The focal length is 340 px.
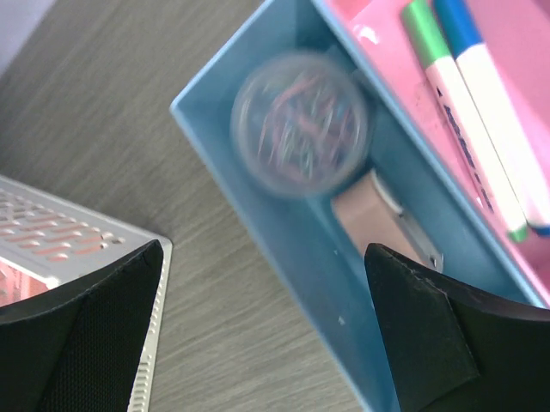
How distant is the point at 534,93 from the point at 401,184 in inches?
2.77

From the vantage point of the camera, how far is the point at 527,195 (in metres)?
0.156

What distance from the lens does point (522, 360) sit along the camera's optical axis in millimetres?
61

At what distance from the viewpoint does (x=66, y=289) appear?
0.091 metres

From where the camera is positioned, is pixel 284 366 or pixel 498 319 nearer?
pixel 498 319

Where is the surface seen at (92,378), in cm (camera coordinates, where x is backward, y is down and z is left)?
(-8.8, 4.5, 4.9)

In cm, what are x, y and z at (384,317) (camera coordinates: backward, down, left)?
(-12.9, 4.2, -4.2)

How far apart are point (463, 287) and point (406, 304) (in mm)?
20

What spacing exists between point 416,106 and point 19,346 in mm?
181

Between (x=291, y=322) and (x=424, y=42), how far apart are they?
6.92 inches

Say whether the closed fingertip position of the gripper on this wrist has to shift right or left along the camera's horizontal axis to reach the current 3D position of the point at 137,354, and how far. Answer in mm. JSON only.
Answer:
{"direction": "left", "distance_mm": 46}

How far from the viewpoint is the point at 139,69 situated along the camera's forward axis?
0.776ft

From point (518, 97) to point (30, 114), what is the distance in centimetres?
34.9

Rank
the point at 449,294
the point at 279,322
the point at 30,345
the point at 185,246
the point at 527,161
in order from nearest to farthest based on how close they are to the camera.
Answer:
the point at 30,345 → the point at 449,294 → the point at 527,161 → the point at 279,322 → the point at 185,246

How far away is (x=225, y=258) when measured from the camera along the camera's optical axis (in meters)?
0.231

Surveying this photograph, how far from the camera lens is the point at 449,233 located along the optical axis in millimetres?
176

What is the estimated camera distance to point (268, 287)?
0.221 m

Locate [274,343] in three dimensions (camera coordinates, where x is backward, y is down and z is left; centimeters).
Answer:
(-22.5, 9.1, 0.1)

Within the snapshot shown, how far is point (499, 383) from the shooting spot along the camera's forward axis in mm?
68

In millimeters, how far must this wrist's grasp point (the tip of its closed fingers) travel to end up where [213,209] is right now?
90

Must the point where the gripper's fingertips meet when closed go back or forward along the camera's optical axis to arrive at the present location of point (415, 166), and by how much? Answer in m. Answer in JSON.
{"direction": "forward", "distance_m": 0.028}

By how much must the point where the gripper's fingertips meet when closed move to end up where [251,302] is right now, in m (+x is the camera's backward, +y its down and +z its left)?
(-0.078, 0.046, 0.013)

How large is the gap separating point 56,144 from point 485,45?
306 millimetres

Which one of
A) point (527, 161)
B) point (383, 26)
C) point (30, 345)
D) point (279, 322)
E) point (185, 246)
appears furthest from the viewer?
point (185, 246)

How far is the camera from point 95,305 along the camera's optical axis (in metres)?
0.090

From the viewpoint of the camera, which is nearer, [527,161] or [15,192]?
[527,161]

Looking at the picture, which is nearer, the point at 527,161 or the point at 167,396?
the point at 527,161
